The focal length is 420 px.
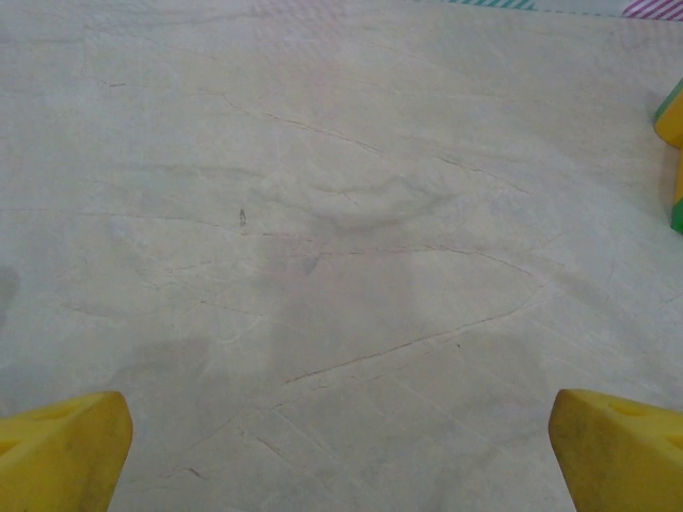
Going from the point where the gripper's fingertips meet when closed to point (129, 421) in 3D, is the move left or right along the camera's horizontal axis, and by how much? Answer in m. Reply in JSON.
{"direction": "left", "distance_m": 0.048}

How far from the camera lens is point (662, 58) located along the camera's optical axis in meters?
0.327

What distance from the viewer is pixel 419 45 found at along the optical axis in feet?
1.019

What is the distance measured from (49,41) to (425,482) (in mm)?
342

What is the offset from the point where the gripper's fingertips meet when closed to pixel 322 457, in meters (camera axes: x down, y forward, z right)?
(0.030, 0.043, -0.005)

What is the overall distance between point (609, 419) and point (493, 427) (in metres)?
0.078

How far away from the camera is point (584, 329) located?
6.79 inches

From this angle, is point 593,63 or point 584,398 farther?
point 593,63

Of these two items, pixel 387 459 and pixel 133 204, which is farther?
pixel 133 204

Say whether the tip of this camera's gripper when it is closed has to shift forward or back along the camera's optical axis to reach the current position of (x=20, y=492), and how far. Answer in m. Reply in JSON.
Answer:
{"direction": "back", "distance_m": 0.029}

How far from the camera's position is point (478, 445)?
14.2 cm

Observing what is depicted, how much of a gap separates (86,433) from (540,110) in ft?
0.958

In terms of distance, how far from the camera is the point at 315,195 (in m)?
0.208

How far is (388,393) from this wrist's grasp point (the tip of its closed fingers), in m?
0.062

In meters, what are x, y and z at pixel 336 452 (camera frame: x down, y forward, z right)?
(0.064, 0.137, 0.000)

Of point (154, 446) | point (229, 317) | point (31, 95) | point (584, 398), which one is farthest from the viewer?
point (31, 95)

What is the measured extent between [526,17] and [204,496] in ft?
1.360

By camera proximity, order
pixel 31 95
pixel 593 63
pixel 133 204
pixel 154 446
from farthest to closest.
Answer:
1. pixel 593 63
2. pixel 31 95
3. pixel 133 204
4. pixel 154 446

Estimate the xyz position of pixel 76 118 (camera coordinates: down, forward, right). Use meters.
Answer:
(-0.077, 0.231, -0.144)

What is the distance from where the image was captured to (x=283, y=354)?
15.7 cm

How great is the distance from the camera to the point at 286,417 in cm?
14.3

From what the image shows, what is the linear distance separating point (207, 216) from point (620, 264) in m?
0.195

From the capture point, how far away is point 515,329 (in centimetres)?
17.0

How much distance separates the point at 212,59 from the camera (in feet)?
0.914

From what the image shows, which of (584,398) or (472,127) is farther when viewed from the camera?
(472,127)

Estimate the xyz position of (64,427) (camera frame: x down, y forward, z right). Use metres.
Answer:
(0.030, 0.073, -0.048)

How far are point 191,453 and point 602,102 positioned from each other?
0.318 m
